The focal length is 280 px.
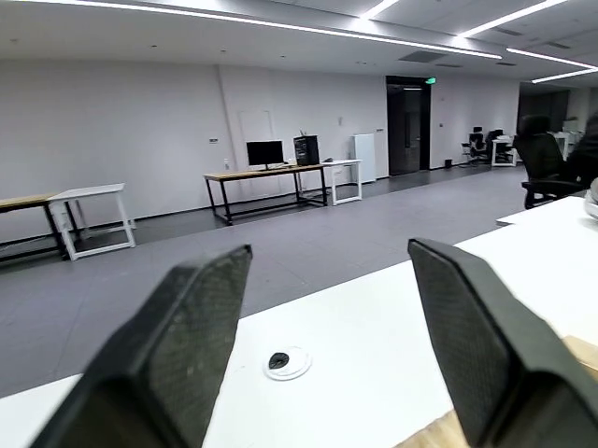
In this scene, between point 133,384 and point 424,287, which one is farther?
point 424,287

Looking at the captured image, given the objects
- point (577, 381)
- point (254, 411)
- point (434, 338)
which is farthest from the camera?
point (254, 411)

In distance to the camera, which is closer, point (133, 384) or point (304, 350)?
point (133, 384)

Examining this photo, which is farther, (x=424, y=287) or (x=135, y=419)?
(x=424, y=287)

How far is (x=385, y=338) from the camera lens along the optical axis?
15.60 inches

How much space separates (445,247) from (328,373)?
0.31m

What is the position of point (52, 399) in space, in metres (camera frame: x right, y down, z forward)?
(-0.306, 0.191, 0.333)

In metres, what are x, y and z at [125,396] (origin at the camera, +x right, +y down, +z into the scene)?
(-0.032, 0.027, 0.049)

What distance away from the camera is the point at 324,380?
1.087 ft

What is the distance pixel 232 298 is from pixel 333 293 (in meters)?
0.43

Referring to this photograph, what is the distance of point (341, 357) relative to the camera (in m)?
0.36

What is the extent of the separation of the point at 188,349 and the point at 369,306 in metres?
0.43

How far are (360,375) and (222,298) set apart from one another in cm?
30.8

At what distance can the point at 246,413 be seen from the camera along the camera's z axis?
0.30 meters

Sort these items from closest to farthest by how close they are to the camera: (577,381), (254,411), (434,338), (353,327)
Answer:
(577,381)
(434,338)
(254,411)
(353,327)

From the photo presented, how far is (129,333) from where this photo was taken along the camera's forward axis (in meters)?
0.06

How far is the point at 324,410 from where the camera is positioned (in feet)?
0.97

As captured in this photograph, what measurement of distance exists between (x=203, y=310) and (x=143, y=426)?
0.95 inches

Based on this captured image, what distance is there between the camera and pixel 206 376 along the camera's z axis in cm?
6.9

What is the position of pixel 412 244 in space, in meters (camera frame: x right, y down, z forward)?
(0.034, 0.002, 0.093)

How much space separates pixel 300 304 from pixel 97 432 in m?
0.44

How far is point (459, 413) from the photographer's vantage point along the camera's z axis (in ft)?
0.23

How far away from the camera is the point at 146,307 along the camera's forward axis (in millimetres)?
61
